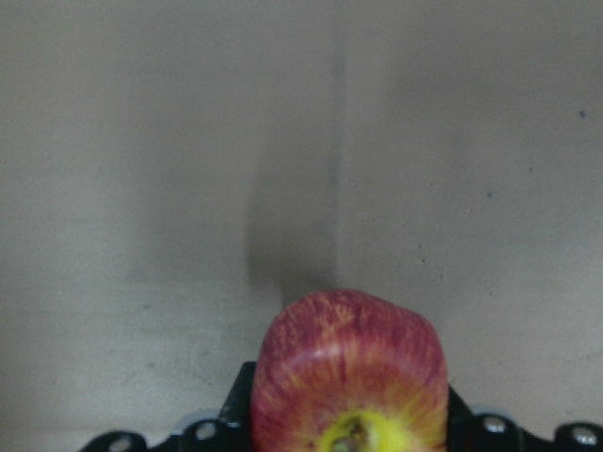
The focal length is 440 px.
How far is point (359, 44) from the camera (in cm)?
17.1
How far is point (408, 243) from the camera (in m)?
0.180
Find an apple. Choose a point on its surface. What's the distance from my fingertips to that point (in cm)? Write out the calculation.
Where the fingertips would meet: at (336, 384), depth ≈ 16.0 cm
Apple: at (350, 379), depth ≈ 11.1 cm
Forward = object depth − fingertip depth = 11.1 − 16.0 = -4.9 cm
Right of the fingertips ≈ 0.0 cm
Down from the fingertips ≈ -1.9 cm
Total distance = √(forward² + right² + down²) = √((-4.9)² + 0.0² + (-1.9)²) = 5.3 cm
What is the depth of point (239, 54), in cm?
16.9
